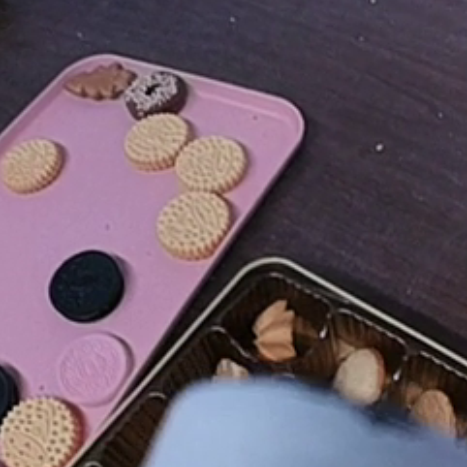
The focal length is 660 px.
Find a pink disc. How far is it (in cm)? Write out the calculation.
Location: (95, 361)
Edges: (67, 395), (121, 341)
Size in the image = sqrt((121 - 67)^2 + (395 - 341)^2) = 76 px
Physical size: about 4.3 cm
Distance = focal length * physical size / size in the image = 660 * 4.3 / 76 = 37.3 cm
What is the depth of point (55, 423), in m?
0.329
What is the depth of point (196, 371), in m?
0.311
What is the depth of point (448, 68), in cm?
47.9
